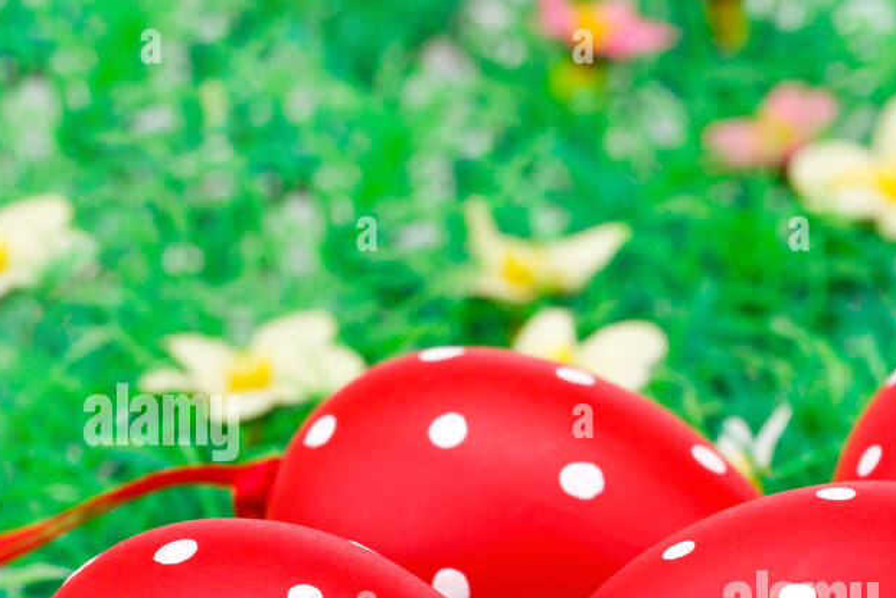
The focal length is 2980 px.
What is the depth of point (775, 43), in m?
0.48
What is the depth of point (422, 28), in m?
0.48
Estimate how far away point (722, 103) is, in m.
0.46
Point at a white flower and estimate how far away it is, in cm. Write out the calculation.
Location: (260, 366)
Edges: (139, 382), (357, 355)
Span in pixels = sqrt((357 - 139)**2 + (382 - 355)**2) = 220 px
Actual span ~ 2.8 cm
Distance = focal length * actual span / span in pixels = 2980 * 2.8 / 220 = 37.9 cm
